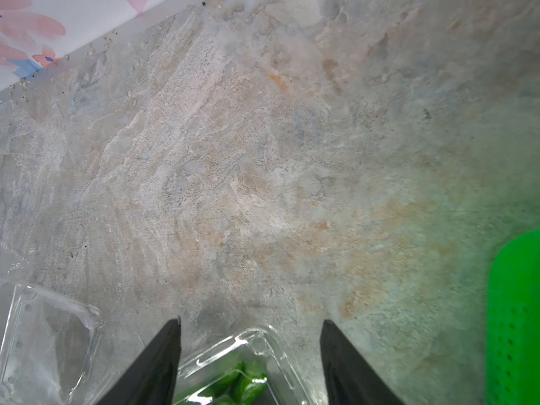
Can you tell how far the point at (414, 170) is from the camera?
177 mm
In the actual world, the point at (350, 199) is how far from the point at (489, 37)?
138 mm
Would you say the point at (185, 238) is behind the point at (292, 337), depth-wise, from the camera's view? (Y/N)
Y
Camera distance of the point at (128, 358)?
239 mm
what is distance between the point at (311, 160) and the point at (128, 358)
273 mm
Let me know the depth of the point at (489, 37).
168 mm
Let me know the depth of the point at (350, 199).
188 mm
